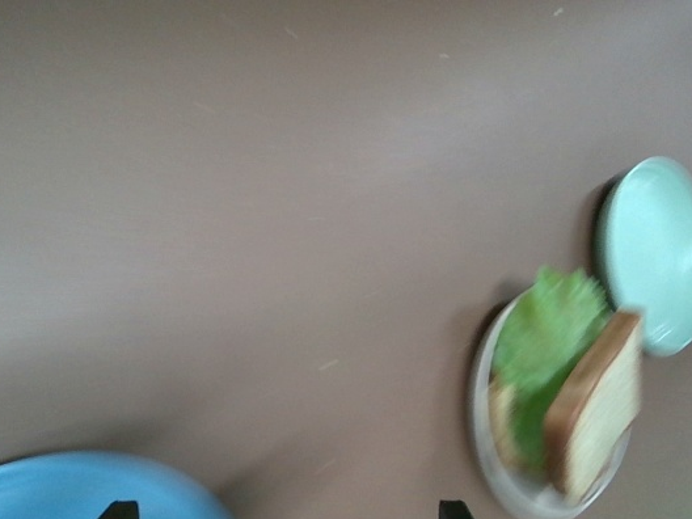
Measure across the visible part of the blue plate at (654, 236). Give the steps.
True span ≈ 20.6 cm
Edge pixels: (656, 157), (656, 354)
Span in pixels = 354 − 157 = 197 px
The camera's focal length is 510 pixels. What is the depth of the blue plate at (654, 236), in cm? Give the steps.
Distance from the camera = focal length × true span ÷ span in pixels = 510 × 20.6 ÷ 197 = 53.3 cm
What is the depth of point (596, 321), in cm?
40.9
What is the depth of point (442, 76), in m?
0.414
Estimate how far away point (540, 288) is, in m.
0.380
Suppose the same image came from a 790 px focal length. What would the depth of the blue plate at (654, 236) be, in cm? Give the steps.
Distance from the camera = focal length × true span ÷ span in pixels = 790 × 20.6 ÷ 197 = 82.6 cm
